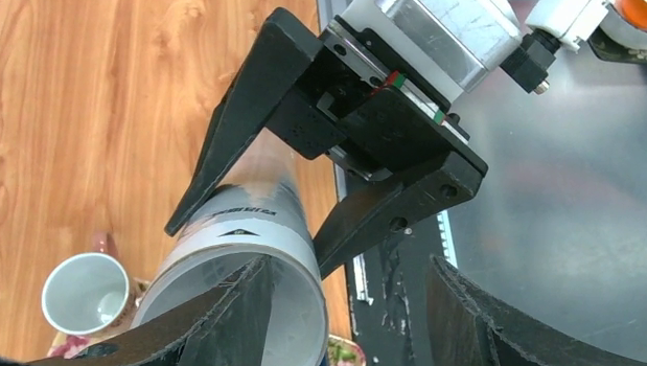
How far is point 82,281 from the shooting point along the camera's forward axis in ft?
1.364

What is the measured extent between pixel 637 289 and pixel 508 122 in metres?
0.262

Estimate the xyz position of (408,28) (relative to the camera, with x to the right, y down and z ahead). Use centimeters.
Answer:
(2.6, -4.7, 13.9)

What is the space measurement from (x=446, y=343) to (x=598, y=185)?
1.878ft

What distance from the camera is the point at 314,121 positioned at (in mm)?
230

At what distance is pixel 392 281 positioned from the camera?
0.498m

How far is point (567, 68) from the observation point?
64.7cm

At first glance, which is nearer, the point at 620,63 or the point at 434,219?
the point at 434,219

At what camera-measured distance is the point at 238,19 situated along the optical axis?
0.625 m

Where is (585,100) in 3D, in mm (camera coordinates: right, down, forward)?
(374, -117, 627)

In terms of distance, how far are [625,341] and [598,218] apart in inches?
6.03

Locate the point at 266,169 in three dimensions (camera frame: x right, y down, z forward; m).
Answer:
(-0.032, -0.007, 0.263)

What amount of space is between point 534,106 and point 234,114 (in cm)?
53.7

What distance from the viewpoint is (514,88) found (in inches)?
24.48

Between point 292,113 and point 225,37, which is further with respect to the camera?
point 225,37

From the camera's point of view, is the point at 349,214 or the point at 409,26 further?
the point at 349,214

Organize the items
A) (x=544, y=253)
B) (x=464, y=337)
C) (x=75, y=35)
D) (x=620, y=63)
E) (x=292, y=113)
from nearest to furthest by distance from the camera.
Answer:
(x=464, y=337) → (x=292, y=113) → (x=544, y=253) → (x=75, y=35) → (x=620, y=63)

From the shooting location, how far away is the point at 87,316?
429mm

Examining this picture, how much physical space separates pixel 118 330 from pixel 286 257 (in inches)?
12.64

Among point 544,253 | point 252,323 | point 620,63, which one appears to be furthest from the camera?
point 620,63

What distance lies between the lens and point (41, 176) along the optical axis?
1.684 feet

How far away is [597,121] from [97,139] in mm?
649

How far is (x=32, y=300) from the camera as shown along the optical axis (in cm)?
46.1
